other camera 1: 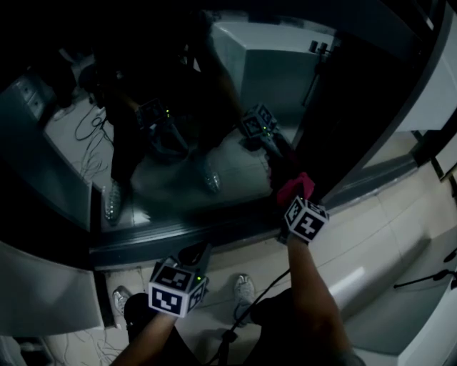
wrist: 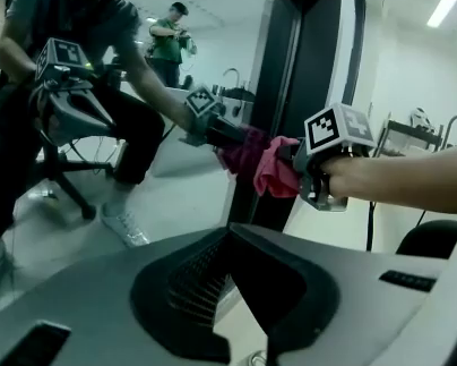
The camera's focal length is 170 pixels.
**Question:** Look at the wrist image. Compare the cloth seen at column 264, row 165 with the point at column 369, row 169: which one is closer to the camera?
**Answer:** The point at column 369, row 169.

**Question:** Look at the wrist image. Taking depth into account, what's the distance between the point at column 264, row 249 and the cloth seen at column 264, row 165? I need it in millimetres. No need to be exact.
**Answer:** 292 mm.

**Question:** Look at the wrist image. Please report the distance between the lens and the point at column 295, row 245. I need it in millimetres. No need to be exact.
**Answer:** 82 mm.

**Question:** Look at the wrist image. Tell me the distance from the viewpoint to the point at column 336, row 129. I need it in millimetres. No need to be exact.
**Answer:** 199 mm.

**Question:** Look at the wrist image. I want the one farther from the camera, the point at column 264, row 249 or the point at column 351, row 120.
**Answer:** The point at column 351, row 120.

